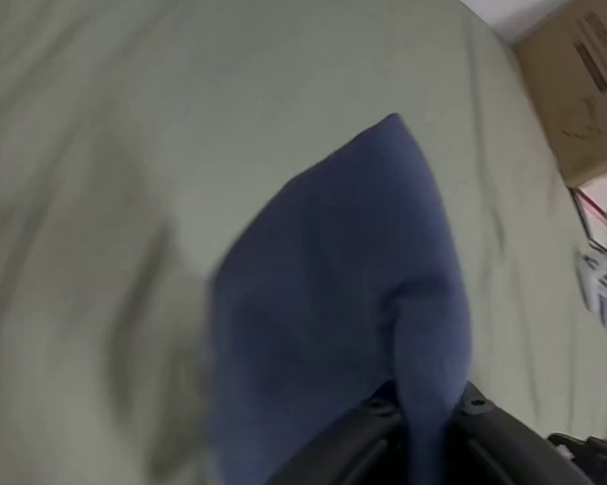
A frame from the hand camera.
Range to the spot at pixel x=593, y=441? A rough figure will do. Approx. 26 cm.
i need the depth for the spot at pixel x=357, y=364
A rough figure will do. Approx. 12 cm.
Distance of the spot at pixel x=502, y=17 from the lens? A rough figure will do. Approx. 96 cm.
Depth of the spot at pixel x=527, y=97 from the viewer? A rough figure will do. Approx. 89 cm.
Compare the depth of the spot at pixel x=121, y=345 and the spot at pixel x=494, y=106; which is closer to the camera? The spot at pixel x=121, y=345.
